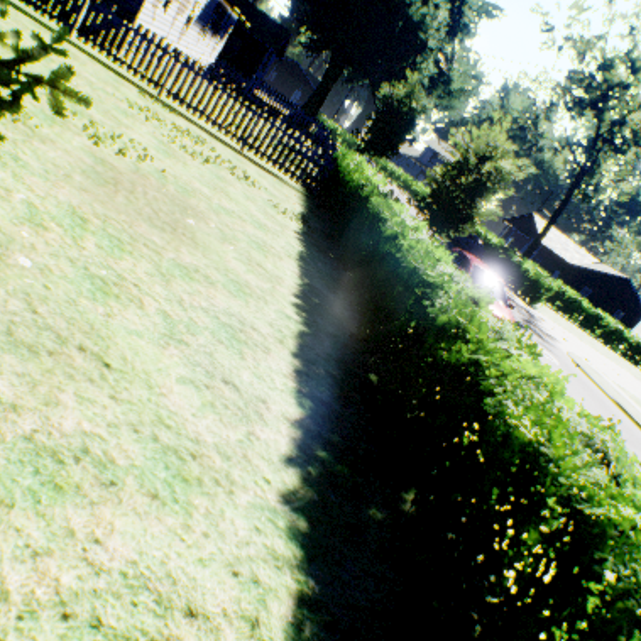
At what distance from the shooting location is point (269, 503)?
422 centimetres

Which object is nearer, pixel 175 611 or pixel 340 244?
pixel 175 611

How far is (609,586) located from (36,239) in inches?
220

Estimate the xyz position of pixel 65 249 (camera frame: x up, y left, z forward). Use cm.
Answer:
(74, 265, 568)

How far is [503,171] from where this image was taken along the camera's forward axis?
16571 millimetres

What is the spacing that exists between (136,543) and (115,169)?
7.11 metres

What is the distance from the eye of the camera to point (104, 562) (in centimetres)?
303

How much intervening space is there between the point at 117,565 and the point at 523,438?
2.83 meters

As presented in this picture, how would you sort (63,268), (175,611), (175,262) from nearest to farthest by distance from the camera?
(175,611) → (63,268) → (175,262)

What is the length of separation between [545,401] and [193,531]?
2821 millimetres

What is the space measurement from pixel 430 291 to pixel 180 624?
4856 millimetres

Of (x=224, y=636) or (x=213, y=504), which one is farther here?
(x=213, y=504)

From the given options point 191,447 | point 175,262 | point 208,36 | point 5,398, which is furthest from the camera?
point 208,36

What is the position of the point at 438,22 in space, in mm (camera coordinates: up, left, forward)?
(31949, -12716, 56915)

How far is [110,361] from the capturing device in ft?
14.9

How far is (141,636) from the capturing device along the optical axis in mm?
2808

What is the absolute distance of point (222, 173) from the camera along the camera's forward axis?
1358 centimetres

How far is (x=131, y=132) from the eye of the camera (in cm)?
1155

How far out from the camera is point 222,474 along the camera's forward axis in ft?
13.7

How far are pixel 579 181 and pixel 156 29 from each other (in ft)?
118

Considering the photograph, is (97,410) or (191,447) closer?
(97,410)

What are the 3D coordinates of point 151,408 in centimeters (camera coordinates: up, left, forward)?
(-69, 134, 435)

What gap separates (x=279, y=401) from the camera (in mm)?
5631
